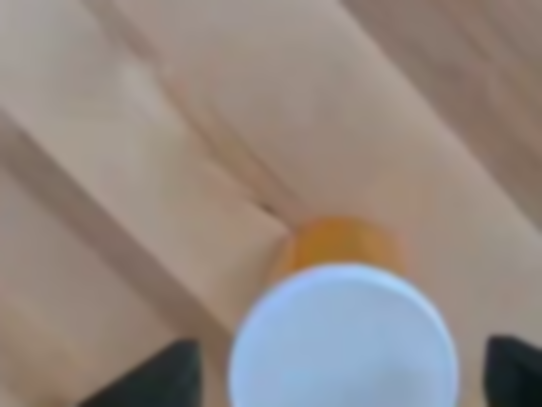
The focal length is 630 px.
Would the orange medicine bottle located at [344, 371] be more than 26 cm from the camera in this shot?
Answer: No.
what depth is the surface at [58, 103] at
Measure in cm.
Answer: 18
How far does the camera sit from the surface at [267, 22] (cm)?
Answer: 17
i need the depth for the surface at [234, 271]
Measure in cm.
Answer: 19
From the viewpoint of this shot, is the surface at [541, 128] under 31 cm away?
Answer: Yes.
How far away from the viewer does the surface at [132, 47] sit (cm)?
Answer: 18
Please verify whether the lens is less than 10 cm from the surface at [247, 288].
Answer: No.
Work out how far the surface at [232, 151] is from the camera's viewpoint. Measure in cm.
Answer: 18
